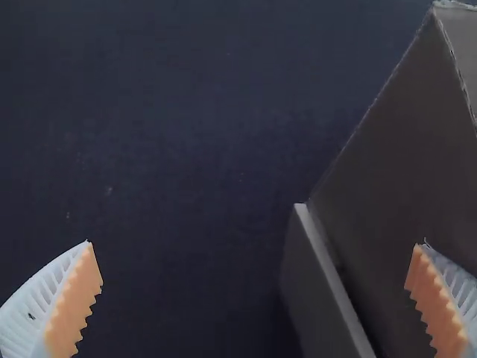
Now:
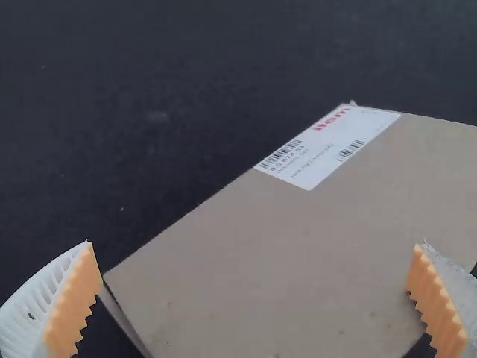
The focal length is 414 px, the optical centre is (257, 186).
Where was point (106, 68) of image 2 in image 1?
[299, 84]
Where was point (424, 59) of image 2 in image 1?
out of view
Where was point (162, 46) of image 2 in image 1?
[356, 81]
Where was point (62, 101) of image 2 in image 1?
[249, 99]
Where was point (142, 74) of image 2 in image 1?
[336, 102]
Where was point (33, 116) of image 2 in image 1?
[212, 104]
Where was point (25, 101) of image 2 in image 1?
[203, 84]
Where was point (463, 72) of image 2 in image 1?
out of view
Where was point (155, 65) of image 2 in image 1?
[349, 98]
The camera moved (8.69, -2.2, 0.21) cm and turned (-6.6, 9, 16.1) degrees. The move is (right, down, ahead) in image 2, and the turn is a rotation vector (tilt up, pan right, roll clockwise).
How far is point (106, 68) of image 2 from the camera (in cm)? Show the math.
Same point in image 1: (299, 84)
Lens distortion: too large to triangulate
Estimated depth ≈ 33.3 cm
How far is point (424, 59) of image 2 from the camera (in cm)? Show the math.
Same point in image 1: out of view, so can't triangulate
Estimated depth ≈ 39.9 cm
